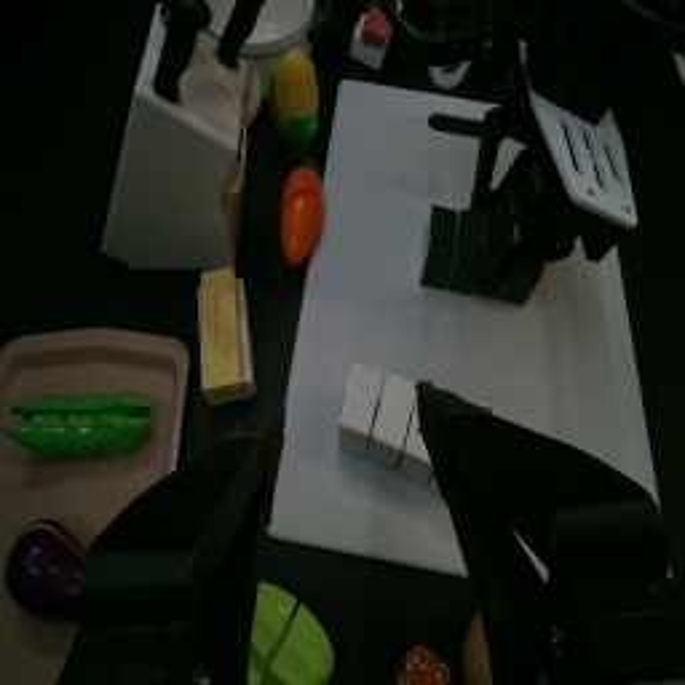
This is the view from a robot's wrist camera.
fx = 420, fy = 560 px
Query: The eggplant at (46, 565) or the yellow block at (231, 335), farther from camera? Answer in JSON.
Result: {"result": "yellow block"}
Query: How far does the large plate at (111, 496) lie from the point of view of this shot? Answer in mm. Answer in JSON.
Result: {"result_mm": 284}
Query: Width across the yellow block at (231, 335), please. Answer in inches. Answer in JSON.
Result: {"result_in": 1.3}
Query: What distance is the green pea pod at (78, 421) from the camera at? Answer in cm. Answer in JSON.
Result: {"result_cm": 27.7}
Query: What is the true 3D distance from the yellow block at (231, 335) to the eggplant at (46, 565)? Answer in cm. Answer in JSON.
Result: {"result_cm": 14.7}
